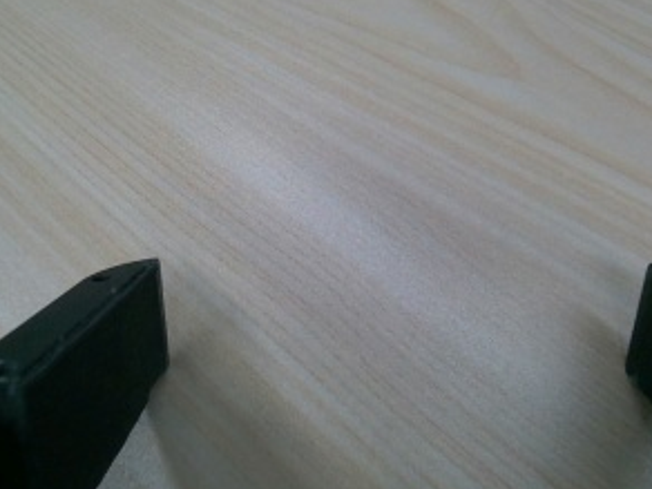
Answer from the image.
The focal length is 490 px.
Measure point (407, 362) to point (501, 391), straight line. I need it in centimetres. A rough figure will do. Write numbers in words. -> Two centimetres.
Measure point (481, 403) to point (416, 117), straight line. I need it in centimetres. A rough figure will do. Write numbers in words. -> Seven centimetres.
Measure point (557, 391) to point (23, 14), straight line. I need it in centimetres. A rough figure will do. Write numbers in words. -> Eighteen centimetres.
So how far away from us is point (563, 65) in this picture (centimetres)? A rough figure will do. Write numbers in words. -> Thirteen centimetres.
